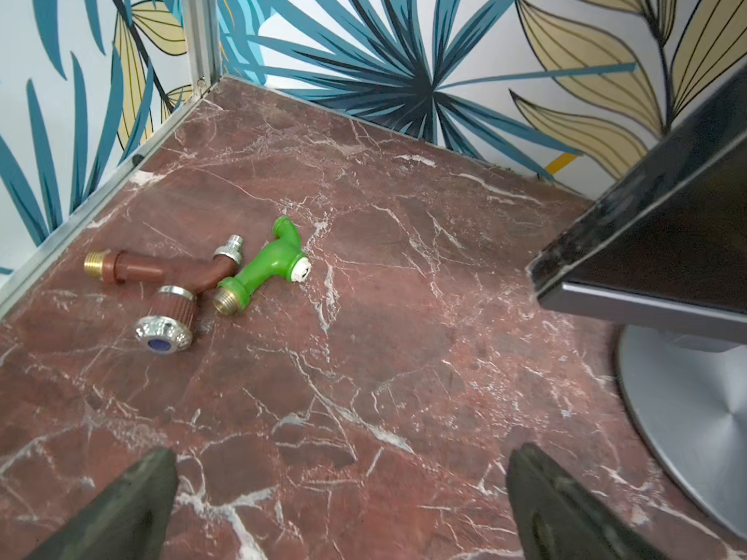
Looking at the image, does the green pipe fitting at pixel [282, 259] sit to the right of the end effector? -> No.
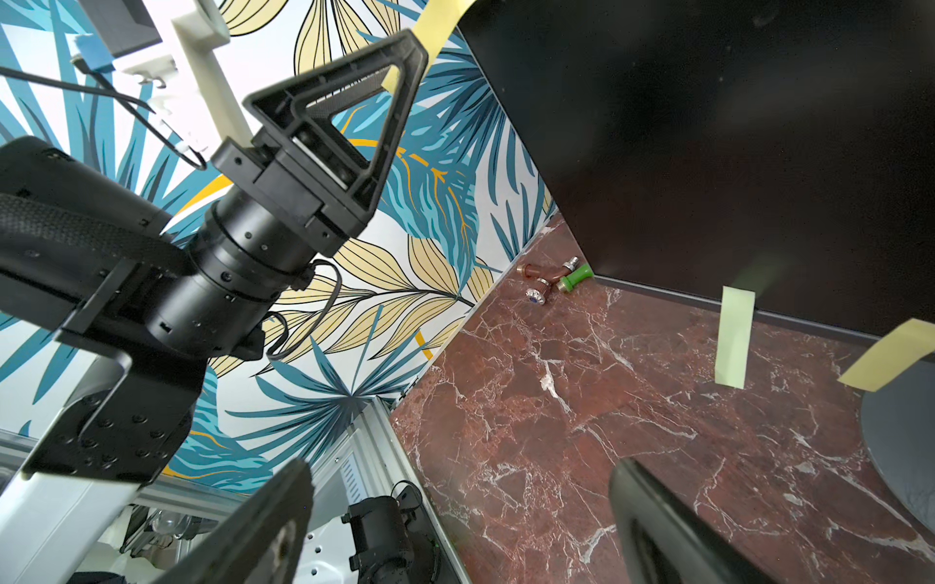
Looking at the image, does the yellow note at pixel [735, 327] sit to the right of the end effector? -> Yes.
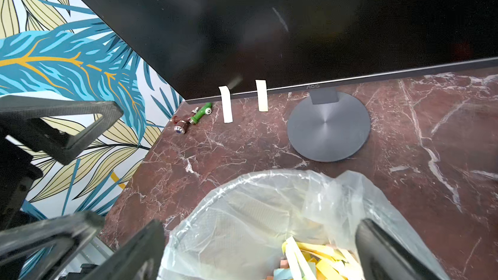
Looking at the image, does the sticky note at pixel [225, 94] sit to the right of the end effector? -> No.
